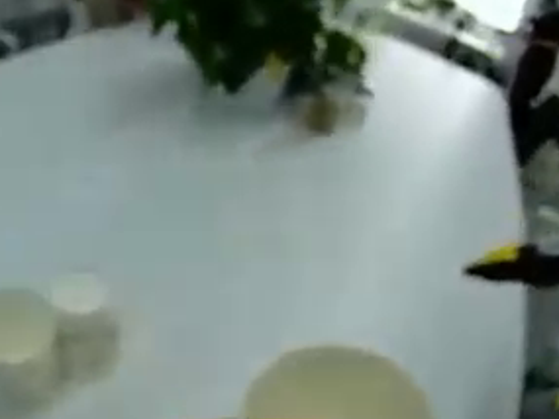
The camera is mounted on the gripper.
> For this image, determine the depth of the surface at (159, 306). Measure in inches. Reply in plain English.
It's 15.5 in away.
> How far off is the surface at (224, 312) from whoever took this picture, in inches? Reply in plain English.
Looks like 16.0 in.
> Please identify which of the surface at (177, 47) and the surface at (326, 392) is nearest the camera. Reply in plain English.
It looks like the surface at (326, 392) is nearer.
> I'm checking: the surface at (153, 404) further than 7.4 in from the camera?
Yes
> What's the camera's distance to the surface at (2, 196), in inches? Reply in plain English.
Roughly 18.1 in from the viewpoint.
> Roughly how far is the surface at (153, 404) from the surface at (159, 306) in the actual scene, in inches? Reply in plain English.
Straight line: 4.2 in.
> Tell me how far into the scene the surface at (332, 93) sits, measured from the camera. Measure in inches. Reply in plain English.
Roughly 29.0 in.
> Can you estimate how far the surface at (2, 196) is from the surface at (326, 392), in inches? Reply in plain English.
The distance is about 19.9 in.
